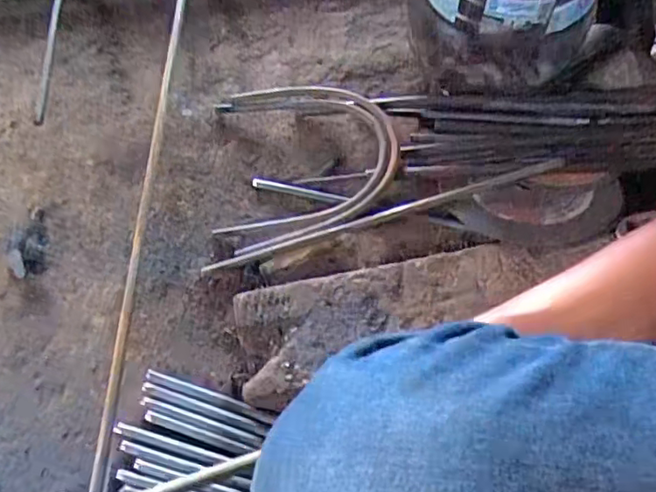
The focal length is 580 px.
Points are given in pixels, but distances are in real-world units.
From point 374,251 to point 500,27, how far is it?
30.4 centimetres

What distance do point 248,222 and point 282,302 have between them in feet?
0.484

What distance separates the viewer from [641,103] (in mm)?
729

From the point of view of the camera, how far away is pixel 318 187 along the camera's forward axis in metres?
0.773

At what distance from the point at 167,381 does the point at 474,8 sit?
555 mm

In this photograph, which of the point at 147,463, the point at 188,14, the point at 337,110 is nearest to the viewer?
the point at 147,463

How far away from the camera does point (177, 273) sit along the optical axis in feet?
2.382

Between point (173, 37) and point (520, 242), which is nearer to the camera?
point (520, 242)

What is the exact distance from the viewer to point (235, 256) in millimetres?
727

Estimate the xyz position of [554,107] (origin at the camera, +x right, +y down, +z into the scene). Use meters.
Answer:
(0.289, -0.177, 0.738)

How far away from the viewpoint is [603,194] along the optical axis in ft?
2.258

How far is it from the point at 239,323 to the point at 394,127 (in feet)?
1.119

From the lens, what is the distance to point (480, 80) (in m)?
0.757

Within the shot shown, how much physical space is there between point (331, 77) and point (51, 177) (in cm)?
42.4

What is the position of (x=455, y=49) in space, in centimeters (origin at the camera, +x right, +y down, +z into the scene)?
(15.9, -24.5, 72.1)

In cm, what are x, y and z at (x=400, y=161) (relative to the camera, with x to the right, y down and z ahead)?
(9.4, -11.0, 75.7)

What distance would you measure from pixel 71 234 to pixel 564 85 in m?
0.675

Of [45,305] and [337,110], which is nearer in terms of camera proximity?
[45,305]

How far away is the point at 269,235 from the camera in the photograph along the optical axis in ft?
2.394

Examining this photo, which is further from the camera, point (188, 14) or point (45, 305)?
point (188, 14)

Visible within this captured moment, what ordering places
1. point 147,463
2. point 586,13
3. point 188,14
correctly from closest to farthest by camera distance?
point 147,463 < point 586,13 < point 188,14

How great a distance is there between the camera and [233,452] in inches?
24.59

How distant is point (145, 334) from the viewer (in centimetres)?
69.0
